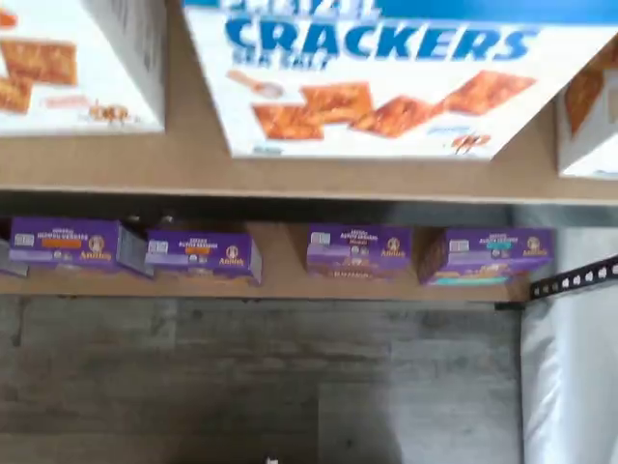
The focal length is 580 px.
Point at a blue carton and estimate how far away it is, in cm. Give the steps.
Location: (387, 87)
Opposite edges: (207, 79), (571, 79)
Size in the image = 571 − 207 = 364 px
True size ≈ 14.1 cm
Distance = focal length × true size / size in the image = 580 × 14.1 / 364 = 22.5 cm
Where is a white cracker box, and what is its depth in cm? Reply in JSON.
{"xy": [587, 121], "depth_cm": 28.4}
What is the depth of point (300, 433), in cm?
98.8
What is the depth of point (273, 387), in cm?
100.2
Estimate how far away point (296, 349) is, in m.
1.013
